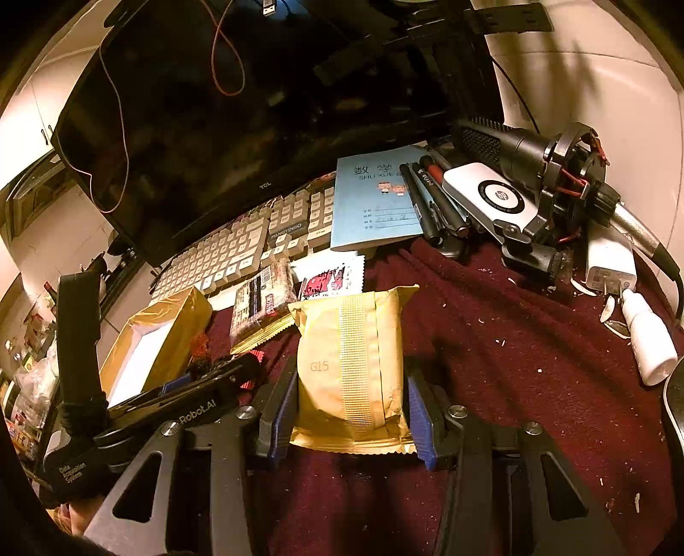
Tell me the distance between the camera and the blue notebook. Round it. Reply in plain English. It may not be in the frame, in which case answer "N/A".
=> Close to 25 centimeters.
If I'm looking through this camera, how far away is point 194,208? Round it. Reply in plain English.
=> About 38 centimeters from the camera.
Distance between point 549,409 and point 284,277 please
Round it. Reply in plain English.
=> My estimate is 23 centimeters.
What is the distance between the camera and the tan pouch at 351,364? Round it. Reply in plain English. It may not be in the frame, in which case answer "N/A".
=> 10 centimeters or so.
